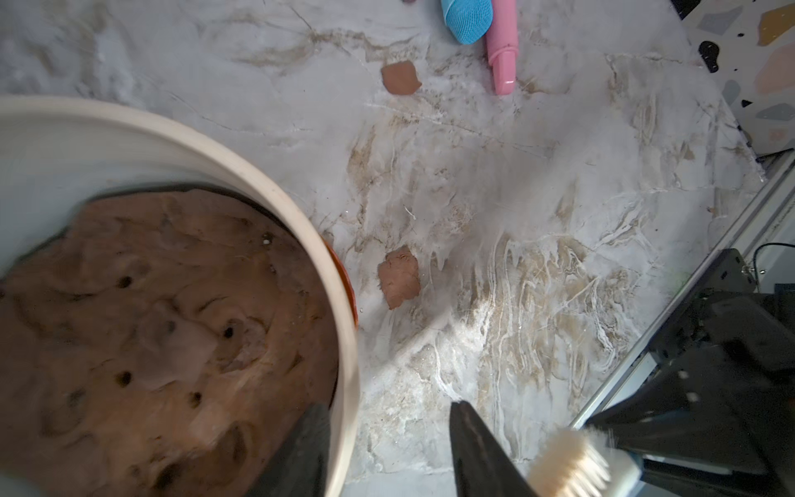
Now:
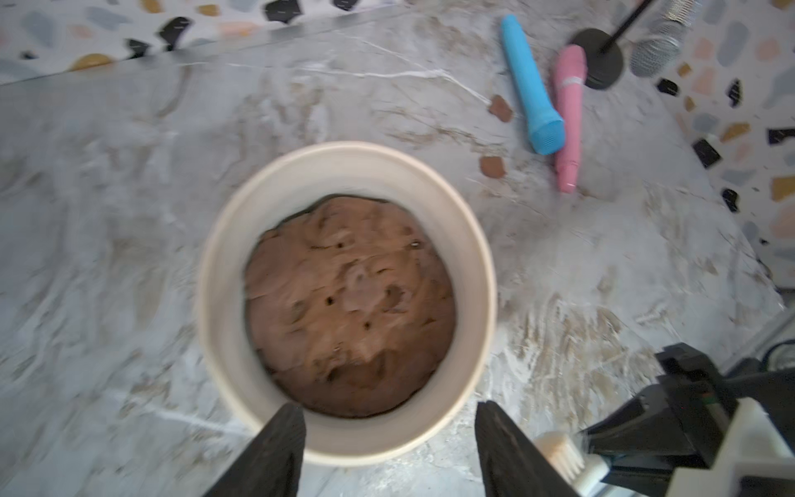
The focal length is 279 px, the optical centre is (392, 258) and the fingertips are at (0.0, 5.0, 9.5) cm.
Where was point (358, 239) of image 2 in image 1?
[154, 263]
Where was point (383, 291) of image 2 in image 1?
[214, 336]
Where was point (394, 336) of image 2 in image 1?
[245, 401]
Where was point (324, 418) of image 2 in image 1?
out of view
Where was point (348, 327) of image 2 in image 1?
[163, 412]
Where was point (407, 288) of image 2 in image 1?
[255, 319]
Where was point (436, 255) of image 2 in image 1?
[303, 250]
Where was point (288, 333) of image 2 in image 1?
[65, 448]
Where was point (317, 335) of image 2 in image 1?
[114, 439]
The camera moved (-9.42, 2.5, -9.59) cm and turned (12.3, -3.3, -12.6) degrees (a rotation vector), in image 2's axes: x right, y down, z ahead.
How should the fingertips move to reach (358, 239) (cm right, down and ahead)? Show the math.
Match in image 1: (154, 263)
Lens distortion: small
With the camera's turn undone = (154, 263) rotated by (-12.3, 3.3, 12.6) degrees = (177, 273)
Parallax in x = 177 - 358 = -181 px
Pixels from centre = 177 - 392 = -215 px
Depth = (focal length × move right - pixels from centre × move ahead) / parallax = (279 × (-9.42) - (-215) × (-9.59)) / (-181) = (-2628.18 - 2061.85) / (-181) = -4690.03 / (-181) = 25.9 cm
Right of the camera = (x - centre x) × depth / focal length = (358 - 392) × 25.9 / 279 = -3.2 cm
Down from the camera = (y - centre y) × depth / focal length = (239 - 258) × 25.9 / 279 = -1.8 cm
From the fingertips = (right, down, depth) - fingertips = (-3.2, -1.8, 25.9) - (0.0, 5.0, 9.5) = (-3.2, -6.8, 16.4) cm
Would closing now pinch that exact spot? no
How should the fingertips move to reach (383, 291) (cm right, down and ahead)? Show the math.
Match in image 1: (214, 336)
Lens distortion: small
With the camera's turn undone = (214, 336) rotated by (-12.3, 3.3, 12.6) degrees = (205, 359)
Parallax in x = 205 - 383 = -178 px
Pixels from centre = 205 - 392 = -187 px
Depth = (focal length × move right - pixels from centre × move ahead) / parallax = (279 × (-9.42) - (-187) × (-9.59)) / (-178) = (-2628.18 - 1793.33) / (-178) = -4421.51 / (-178) = 24.8 cm
Right of the camera = (x - centre x) × depth / focal length = (383 - 392) × 24.8 / 279 = -0.8 cm
Down from the camera = (y - centre y) × depth / focal length = (291 - 258) × 24.8 / 279 = 2.9 cm
From the fingertips = (right, down, depth) - fingertips = (-0.8, 2.9, 24.8) - (0.0, 5.0, 9.5) = (-0.8, -2.1, 15.3) cm
Would closing now pinch that exact spot? no
